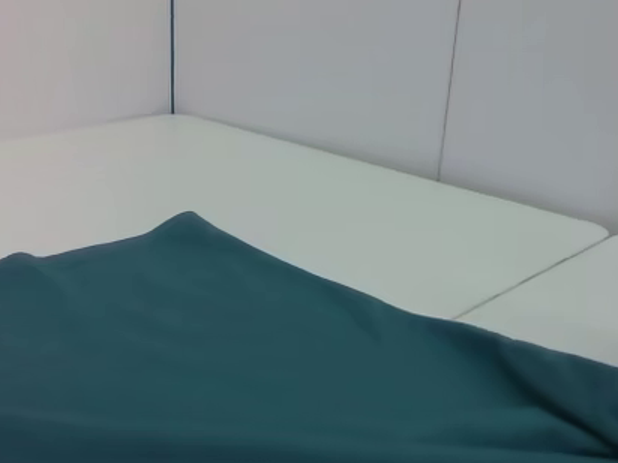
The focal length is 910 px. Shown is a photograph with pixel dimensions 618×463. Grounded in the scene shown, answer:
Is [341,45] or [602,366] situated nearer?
[602,366]

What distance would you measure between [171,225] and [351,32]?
358 millimetres

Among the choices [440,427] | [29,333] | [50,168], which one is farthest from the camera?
[50,168]

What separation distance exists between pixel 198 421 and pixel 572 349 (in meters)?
0.257

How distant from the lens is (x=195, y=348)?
0.554m

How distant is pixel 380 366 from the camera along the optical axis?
545 millimetres

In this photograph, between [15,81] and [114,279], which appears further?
[15,81]

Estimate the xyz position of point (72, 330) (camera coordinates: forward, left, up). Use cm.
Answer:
(56.6, 14.8, -6.2)

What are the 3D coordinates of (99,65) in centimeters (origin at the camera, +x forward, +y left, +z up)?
(107.3, 24.3, 19.3)

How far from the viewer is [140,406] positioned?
1.588 ft

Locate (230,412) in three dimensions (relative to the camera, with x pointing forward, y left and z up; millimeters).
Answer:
(485, 42, -98)

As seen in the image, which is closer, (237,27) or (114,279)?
(114,279)

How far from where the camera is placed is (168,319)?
590 mm

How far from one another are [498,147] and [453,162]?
54 mm

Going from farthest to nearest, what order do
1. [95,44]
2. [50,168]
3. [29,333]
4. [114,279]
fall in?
1. [95,44]
2. [50,168]
3. [114,279]
4. [29,333]

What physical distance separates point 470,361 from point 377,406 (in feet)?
0.273

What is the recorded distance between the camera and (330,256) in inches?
28.55

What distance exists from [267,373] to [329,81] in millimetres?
555

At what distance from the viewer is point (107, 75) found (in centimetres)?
108.4

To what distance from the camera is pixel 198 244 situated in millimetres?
713

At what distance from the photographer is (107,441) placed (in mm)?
444

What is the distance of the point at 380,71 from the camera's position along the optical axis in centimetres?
97.7

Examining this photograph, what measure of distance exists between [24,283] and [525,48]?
51.1cm
